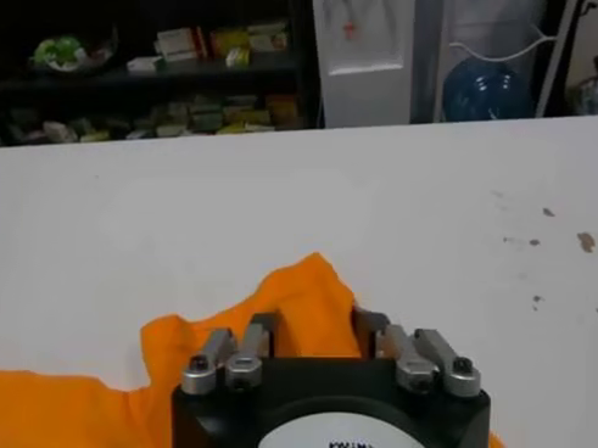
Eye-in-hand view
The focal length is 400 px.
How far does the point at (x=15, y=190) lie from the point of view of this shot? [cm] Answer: 38.2cm
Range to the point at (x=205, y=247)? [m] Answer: 0.288m
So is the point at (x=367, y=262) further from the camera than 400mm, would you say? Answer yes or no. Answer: no
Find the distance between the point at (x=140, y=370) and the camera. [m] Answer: 0.223m
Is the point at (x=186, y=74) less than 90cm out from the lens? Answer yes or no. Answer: no
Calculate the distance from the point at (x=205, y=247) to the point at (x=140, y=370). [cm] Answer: 9.5cm
